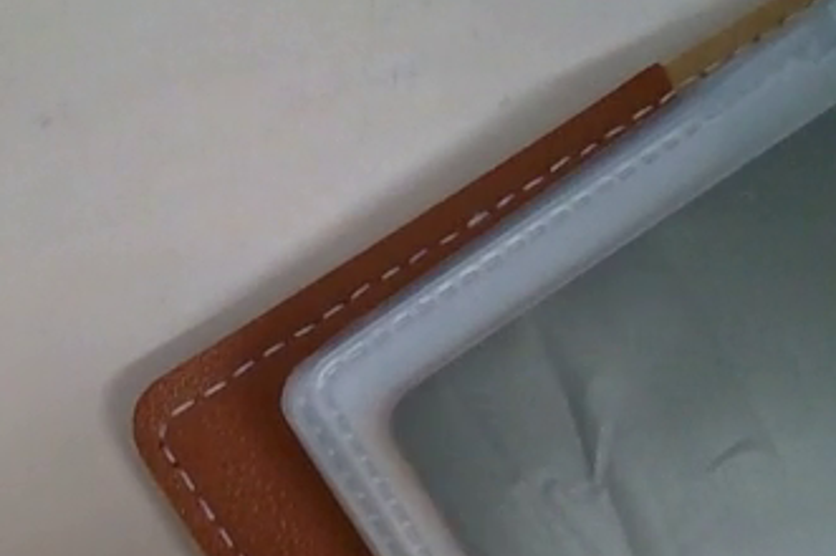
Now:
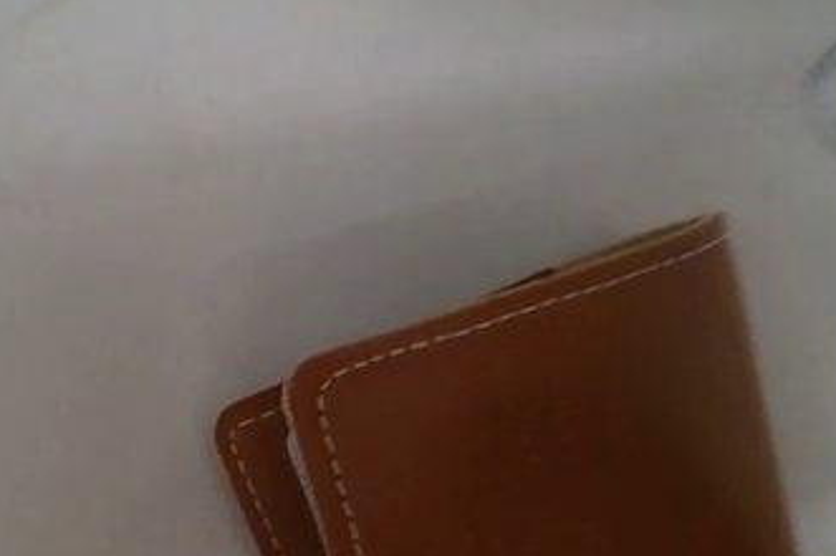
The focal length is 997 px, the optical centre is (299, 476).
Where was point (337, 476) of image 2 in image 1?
moved
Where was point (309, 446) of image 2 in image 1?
moved
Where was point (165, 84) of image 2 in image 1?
out of view
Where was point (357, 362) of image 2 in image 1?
moved
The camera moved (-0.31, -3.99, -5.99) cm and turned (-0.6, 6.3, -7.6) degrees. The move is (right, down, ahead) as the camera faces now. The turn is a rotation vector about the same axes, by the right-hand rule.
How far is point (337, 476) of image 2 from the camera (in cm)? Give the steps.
In image 1: it moved, so can't triangulate
Depth by eye ≈ 12.5 cm
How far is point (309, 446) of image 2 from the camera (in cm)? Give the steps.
In image 1: it moved, so can't triangulate
Depth by eye ≈ 12.4 cm
